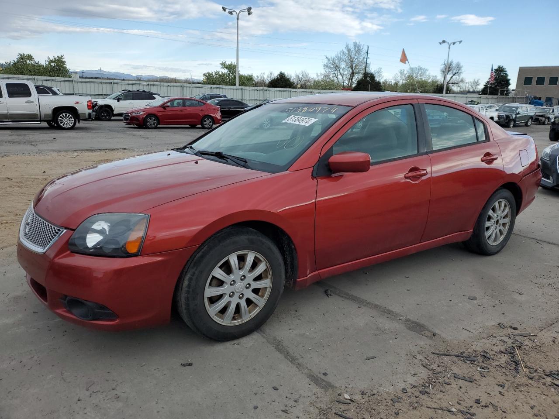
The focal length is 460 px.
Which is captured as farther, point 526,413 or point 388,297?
point 388,297

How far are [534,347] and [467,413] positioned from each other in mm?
959

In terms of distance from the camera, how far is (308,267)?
10.6 feet

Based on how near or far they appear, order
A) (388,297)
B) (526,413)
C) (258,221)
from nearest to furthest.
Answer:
(526,413)
(258,221)
(388,297)

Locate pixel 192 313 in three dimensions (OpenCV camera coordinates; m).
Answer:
(-0.52, 0.62, 2.74)

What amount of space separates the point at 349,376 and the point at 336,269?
3.10 ft

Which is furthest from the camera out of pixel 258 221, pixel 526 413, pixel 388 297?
pixel 388 297

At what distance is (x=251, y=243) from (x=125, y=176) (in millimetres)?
1052

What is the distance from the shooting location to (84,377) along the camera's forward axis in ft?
8.45

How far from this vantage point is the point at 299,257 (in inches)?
124

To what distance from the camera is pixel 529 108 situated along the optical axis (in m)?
31.8

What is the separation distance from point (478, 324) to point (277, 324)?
1434 millimetres

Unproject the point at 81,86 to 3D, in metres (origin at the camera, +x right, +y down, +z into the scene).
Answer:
(-14.41, -8.92, 33.19)

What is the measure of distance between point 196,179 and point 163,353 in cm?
112

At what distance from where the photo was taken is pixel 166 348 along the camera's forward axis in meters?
2.88

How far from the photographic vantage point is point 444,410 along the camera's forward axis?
236 cm

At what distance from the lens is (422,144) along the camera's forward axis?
3.86 m

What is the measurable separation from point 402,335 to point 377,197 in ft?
3.30

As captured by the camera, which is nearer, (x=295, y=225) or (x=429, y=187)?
(x=295, y=225)

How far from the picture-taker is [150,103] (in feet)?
69.4

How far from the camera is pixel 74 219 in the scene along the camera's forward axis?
104 inches

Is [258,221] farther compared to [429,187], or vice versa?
[429,187]

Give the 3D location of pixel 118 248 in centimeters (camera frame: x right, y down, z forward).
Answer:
(-89, 22, 252)
